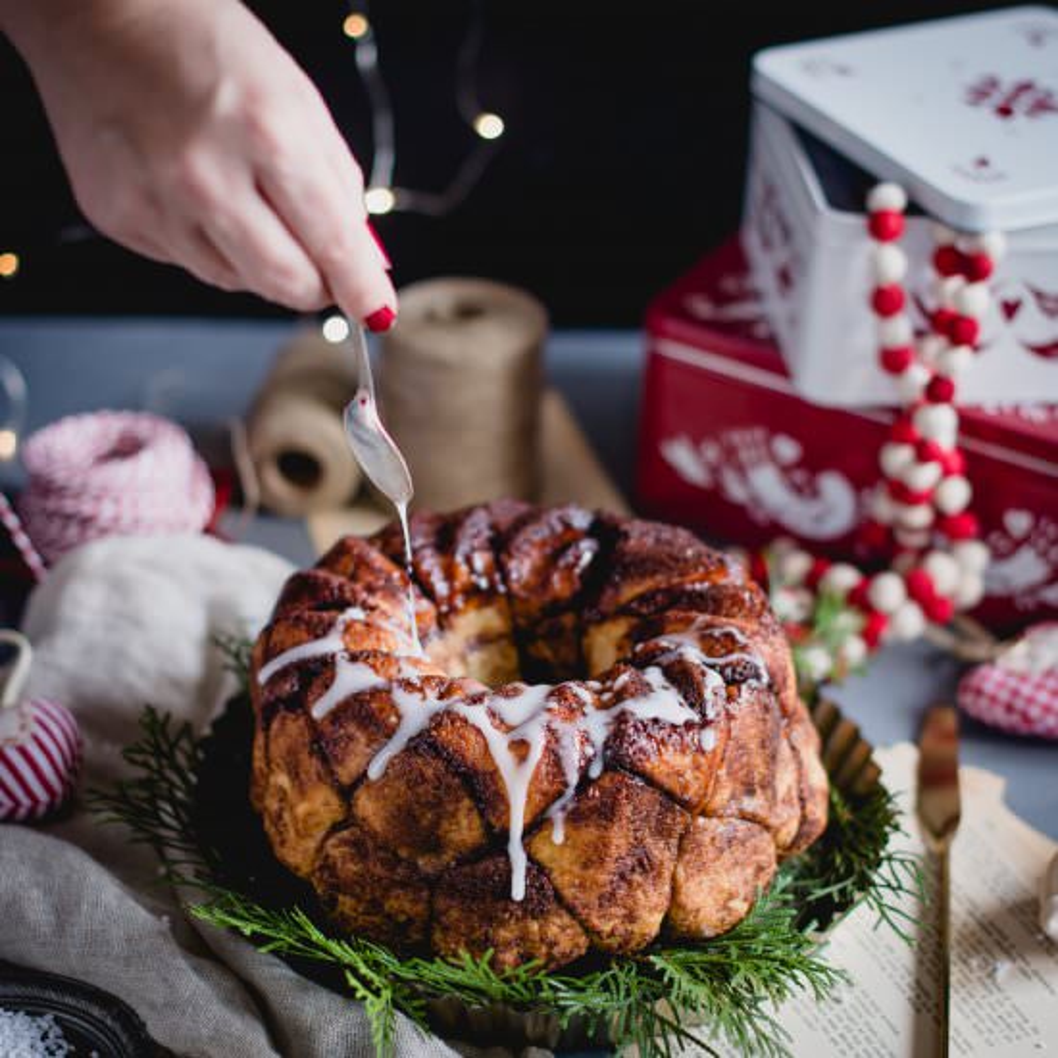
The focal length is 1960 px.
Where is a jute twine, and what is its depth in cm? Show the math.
Location: (466, 389)
Edge pixels: (460, 277), (470, 503)
Size in the image = √((470 − 460)² + (503 − 277)²) = 226 px
Physical size ≈ 12.5 cm
Distance from the camera = focal length × physical size / size in the image = 1960 × 12.5 / 226 = 108.4 cm
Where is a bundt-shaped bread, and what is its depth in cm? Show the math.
Location: (545, 756)
Edge pixels: (256, 714), (818, 756)
Size in the image = √((818 − 256)² + (756 − 714)²) = 564 px
Physical size ≈ 22.4 cm
Distance from the camera = focal length × physical size / size in the image = 1960 × 22.4 / 564 = 77.8 cm
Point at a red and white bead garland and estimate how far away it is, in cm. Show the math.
Location: (906, 464)
Edge pixels: (856, 664), (949, 229)
Size in the image = √((949 − 856)² + (664 − 229)²) = 445 px
Physical size ≈ 22.7 cm
Distance from the camera = focal length × physical size / size in the image = 1960 × 22.7 / 445 = 100.0 cm
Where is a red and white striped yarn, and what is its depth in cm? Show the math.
Location: (112, 481)
Edge pixels: (22, 493), (206, 472)
Size in the image = √((206 − 22)² + (493 − 472)²) = 185 px
Physical size ≈ 9.9 cm
Distance from the camera = focal length × physical size / size in the image = 1960 × 9.9 / 185 = 104.9 cm
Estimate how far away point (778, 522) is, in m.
1.098
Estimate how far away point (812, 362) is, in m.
1.012
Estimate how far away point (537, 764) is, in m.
0.757
